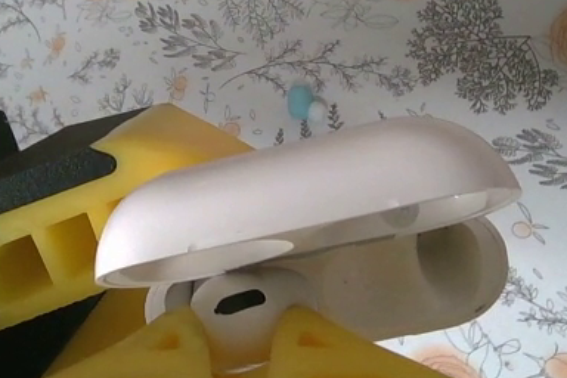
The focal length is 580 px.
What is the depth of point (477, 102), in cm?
30.8
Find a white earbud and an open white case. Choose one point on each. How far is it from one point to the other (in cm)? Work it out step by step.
White earbud: pixel (228, 303), depth ≈ 8.9 cm
Open white case: pixel (374, 210), depth ≈ 7.1 cm
Offset in the image plane ≈ 2.5 cm
Depth offset = 8.9 − 7.1 = 1.8 cm
Total distance = √(offset in the image plane² + depth offset²) = √(2.5² + 1.8²) = 3.1 cm
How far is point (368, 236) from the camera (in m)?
0.083
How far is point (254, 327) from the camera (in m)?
0.086
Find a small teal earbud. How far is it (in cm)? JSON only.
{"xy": [303, 102], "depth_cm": 34.8}
